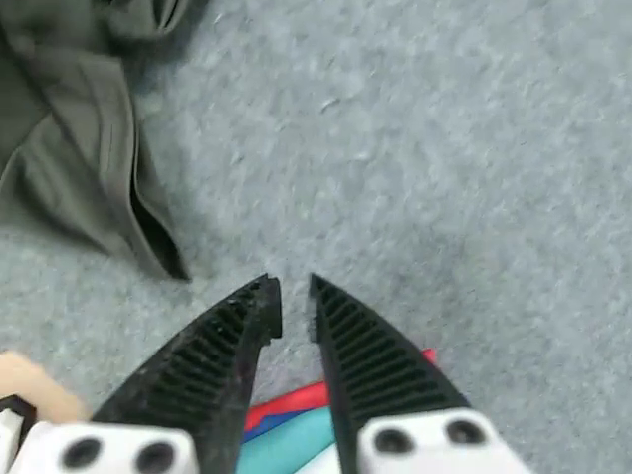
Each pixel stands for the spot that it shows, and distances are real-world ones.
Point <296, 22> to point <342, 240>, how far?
11.9 cm
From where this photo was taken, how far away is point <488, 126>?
27.6 cm
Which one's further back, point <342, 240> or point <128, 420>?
Point <342, 240>
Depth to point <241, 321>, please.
11.1 cm
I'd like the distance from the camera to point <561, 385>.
31.9 cm
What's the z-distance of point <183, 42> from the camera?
22.1 cm
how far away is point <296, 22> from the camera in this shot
23.5 cm
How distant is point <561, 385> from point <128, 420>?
32.3 cm
